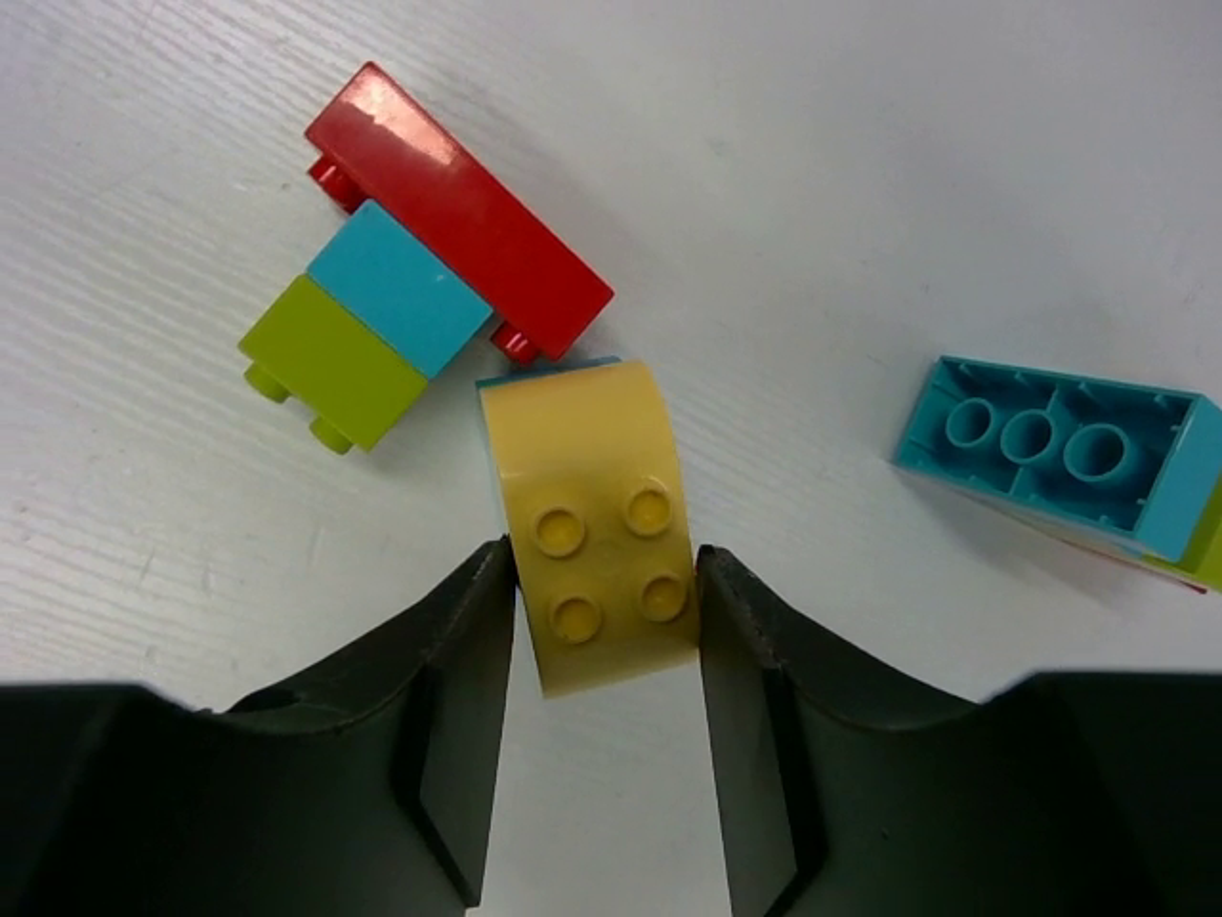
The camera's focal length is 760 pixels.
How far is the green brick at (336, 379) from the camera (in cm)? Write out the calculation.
Real size ≈ 3.1 cm
Edges: (263, 317), (391, 426)
Size in pixels = sqrt((391 - 263)^2 + (426 - 317)^2) = 168 px
Depth = focal length * real size / size in pixels = 760 * 3.1 / 168 = 14.0 cm
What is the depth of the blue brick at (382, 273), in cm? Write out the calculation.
Real size ≈ 3.1 cm
Edges: (336, 233), (462, 344)
Size in pixels = sqrt((462 - 336)^2 + (344 - 233)^2) = 168 px
Depth = focal length * real size / size in pixels = 760 * 3.1 / 168 = 14.0 cm
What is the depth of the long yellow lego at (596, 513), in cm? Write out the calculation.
Real size ≈ 5.6 cm
Edges: (567, 372), (631, 675)
Size in pixels = sqrt((631 - 567)^2 + (675 - 372)^2) = 310 px
Depth = focal length * real size / size in pixels = 760 * 5.6 / 310 = 13.7 cm
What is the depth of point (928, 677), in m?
0.217
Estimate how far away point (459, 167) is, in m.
0.142
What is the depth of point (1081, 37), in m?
0.198
